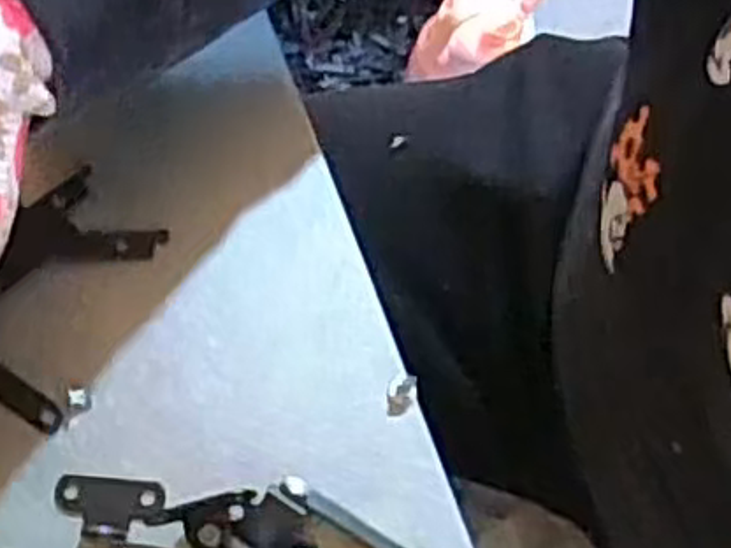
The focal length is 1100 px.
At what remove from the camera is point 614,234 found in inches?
14.94

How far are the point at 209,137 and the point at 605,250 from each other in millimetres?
142

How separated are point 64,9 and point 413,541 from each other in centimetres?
16.6

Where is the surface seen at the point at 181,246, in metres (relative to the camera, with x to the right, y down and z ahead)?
(-0.055, -0.008, 0.328)

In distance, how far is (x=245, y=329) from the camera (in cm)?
32.2

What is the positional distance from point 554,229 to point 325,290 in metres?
0.222

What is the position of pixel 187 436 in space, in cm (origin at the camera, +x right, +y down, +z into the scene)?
(-5.0, 4.5, 30.9)

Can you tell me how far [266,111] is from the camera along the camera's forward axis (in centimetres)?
34.1

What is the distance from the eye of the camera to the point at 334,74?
124.3cm

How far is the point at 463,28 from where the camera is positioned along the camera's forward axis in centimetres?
94.6

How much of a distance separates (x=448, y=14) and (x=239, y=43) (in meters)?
0.628

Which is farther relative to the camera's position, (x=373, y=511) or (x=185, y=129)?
(x=185, y=129)

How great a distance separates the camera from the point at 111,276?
322 mm

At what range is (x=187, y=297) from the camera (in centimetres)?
32.5

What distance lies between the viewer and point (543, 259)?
0.530m

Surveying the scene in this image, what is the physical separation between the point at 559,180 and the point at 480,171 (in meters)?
0.036

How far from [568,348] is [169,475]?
21.2 centimetres

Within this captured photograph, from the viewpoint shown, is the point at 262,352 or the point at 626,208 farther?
the point at 626,208

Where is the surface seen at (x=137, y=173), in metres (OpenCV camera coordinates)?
(-0.070, -0.031, 0.332)

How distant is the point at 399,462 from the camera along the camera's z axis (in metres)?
0.314

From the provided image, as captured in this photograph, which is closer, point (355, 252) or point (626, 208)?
point (355, 252)
